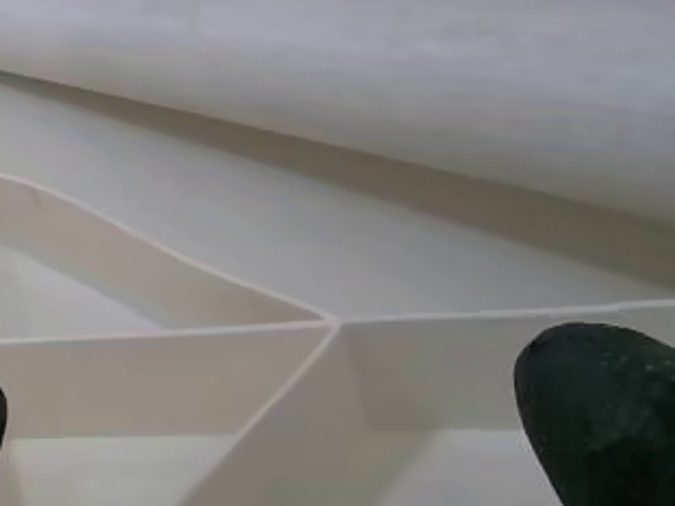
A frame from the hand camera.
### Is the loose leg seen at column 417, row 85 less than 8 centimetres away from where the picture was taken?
No

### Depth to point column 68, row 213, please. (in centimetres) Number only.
20.0

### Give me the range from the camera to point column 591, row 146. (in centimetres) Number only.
15.4

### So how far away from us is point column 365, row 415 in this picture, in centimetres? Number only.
16.0

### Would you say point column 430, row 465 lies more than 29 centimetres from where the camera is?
No

